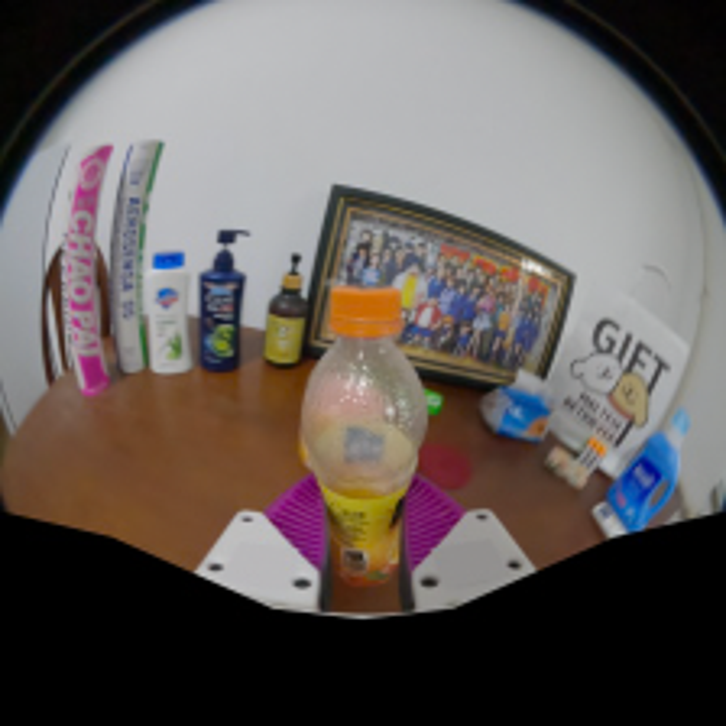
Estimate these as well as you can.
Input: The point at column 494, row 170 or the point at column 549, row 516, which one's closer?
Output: The point at column 549, row 516, I think.
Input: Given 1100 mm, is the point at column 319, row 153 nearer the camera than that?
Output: Yes.
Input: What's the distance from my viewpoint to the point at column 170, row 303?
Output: Looks like 356 mm.
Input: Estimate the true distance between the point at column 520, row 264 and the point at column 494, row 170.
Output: Approximately 239 mm.
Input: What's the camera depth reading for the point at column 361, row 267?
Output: 541 mm, roughly.
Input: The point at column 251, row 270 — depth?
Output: Roughly 588 mm.
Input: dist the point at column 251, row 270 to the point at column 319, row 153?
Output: It comes to 308 mm.
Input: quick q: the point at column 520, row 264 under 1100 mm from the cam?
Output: Yes.
